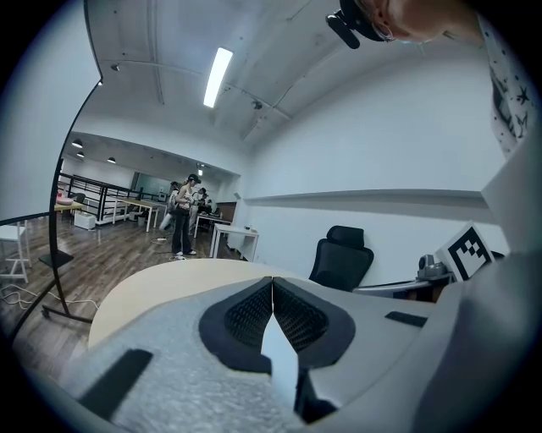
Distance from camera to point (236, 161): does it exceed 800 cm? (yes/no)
No.

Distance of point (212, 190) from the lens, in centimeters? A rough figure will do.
510 cm from the camera.

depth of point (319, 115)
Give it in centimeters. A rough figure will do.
The camera is 151 cm from point (319, 115).

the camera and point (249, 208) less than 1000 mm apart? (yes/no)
No.

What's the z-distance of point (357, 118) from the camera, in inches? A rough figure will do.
Approximately 40 in.

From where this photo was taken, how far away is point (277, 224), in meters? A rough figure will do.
2.09 m from the camera.

